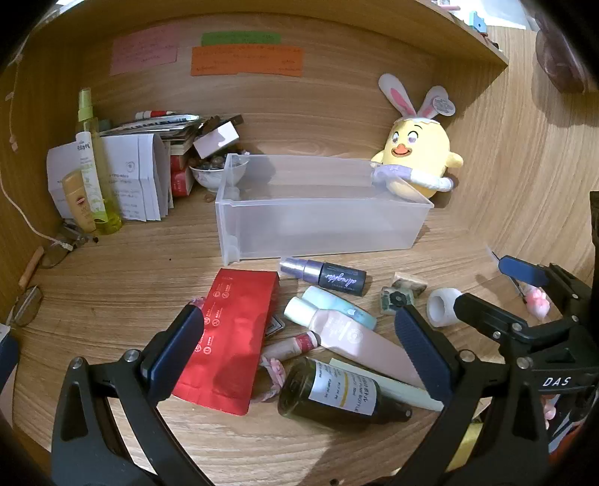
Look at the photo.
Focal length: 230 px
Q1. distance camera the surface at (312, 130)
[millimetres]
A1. 434 millimetres

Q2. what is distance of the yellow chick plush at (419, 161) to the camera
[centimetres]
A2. 36.3 centimetres

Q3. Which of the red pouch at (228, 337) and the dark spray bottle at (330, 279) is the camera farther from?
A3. the dark spray bottle

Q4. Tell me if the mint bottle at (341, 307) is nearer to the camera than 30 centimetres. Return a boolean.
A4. true

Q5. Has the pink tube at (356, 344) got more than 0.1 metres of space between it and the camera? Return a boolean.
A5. true

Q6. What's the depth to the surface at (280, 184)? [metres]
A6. 0.368 metres

